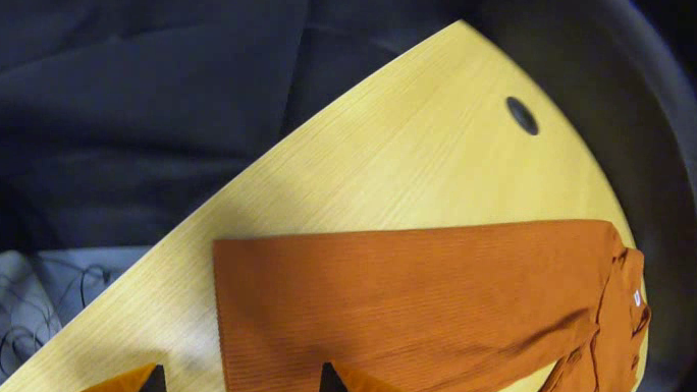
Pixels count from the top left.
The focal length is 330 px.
pixel (307, 266) vs pixel (4, 159), which is further away
pixel (4, 159)
What distance separates pixel (121, 243) from the camera? Roughly is fine.
around 823 millimeters
What is the distance between the camera and pixel (255, 372)? Roughly is fine.
around 143 millimeters
I'd like the distance from the camera to pixel (332, 196). Roughly is fine.
around 205 millimeters
